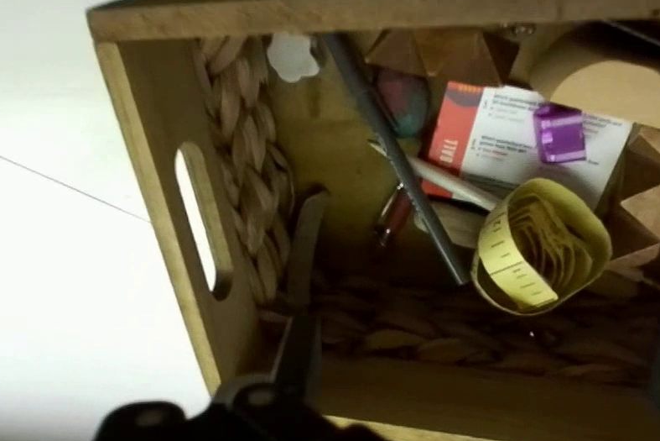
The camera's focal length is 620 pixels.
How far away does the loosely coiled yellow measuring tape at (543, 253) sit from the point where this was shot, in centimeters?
29.7 centimeters.

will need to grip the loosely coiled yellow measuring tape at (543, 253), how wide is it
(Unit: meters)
0.068 meters.

